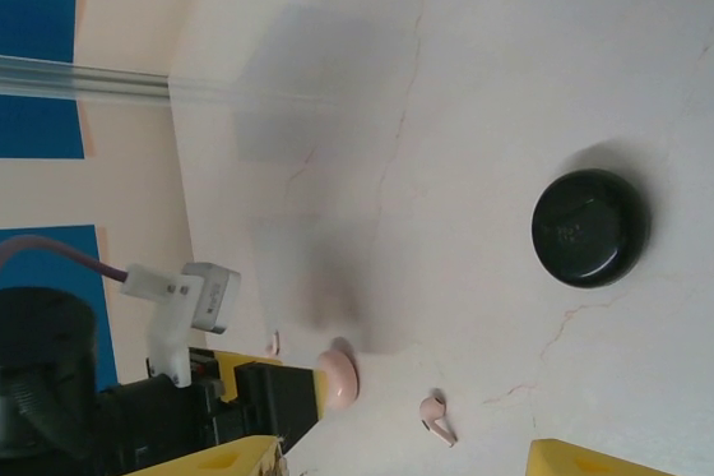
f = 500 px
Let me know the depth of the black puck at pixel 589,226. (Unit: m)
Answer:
I'd estimate 0.198 m.
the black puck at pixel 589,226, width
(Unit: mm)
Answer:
It's about 46 mm across.
